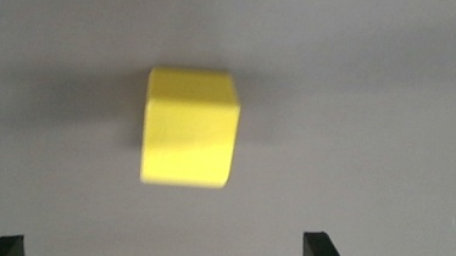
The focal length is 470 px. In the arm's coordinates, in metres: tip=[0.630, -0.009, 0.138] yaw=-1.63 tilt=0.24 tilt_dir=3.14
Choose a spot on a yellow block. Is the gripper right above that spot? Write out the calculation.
Yellow block: pixel (190, 116)
Going straight down, the gripper lands at: (171, 121)
Error right in the image ≈ 0.011 m
Error up in the image ≈ 0.003 m
Image right, in the arm's axes = (cos(yaw), sin(yaw)) = (cos(-1.63), sin(-1.63)) = (-0.059, -0.998)
Image up, in the arm's axes = (-sin(yaw), cos(yaw)) = (0.998, -0.059)
Move = error right · image right + error up · image up = 0.011 · (-0.059, -0.998) + 0.003 · (0.998, -0.059) = (0.002, -0.011) m
Goal = tip + move = (0.630, -0.009) + (0.002, -0.011) = (0.632, -0.020) m
Length of the move = √(0.002² + (-0.011)²) = 0.011 m
Lined up (within 0.02 m)? 0.011 < 0.02, so yes
